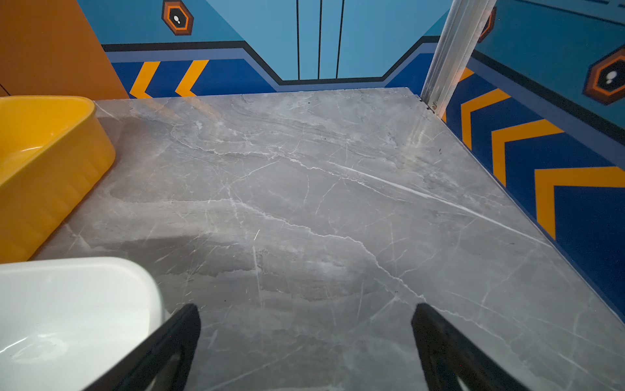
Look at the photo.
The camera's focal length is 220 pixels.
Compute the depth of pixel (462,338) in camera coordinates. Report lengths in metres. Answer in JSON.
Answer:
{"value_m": 0.071}
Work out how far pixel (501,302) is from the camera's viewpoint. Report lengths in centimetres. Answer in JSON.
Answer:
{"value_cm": 17.3}
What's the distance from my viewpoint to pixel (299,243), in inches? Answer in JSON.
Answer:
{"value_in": 8.2}
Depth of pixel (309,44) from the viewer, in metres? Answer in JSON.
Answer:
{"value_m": 0.380}
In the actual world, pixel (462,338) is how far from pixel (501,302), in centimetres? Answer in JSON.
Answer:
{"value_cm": 15.1}
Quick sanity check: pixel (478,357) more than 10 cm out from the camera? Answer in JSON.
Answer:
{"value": false}
